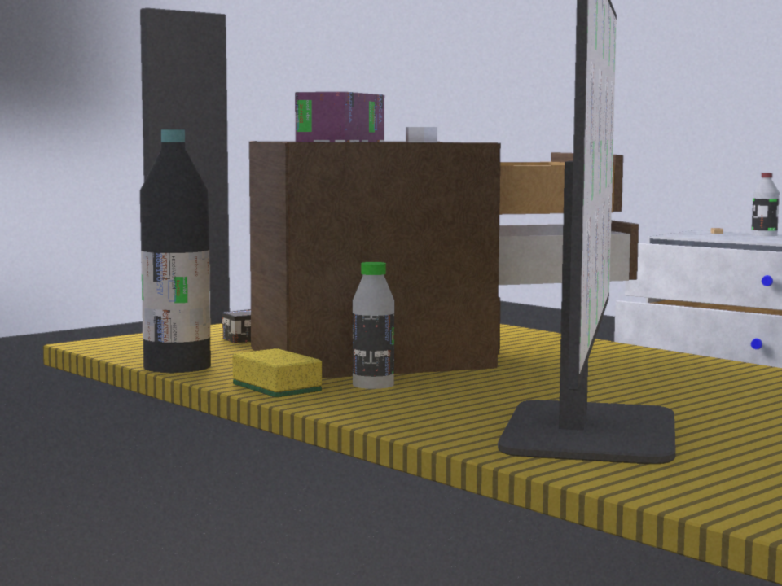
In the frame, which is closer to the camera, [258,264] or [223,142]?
[258,264]

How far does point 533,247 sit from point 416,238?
17.5 cm

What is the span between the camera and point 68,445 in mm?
4032

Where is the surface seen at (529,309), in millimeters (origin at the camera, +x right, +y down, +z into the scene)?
(801, 97, 7191)

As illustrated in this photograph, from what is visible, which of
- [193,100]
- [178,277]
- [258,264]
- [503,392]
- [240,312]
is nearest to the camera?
[503,392]

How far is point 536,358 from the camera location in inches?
67.26

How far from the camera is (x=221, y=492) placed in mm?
3510

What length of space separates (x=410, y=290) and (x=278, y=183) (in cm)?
21.7

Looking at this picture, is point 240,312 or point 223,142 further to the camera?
point 223,142

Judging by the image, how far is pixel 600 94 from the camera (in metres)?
1.19

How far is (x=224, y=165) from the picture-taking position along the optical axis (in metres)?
4.86

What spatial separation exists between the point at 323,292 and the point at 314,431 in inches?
10.20

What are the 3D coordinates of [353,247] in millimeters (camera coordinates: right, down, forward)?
(-48, -58, 1556)

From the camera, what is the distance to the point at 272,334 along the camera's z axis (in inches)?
64.32

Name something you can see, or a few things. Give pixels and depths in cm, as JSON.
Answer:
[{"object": "box", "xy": [339, 117], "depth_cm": 157.8}]

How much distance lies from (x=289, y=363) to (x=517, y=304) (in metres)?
6.00

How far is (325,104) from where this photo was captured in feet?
5.19

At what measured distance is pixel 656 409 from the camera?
1348 millimetres
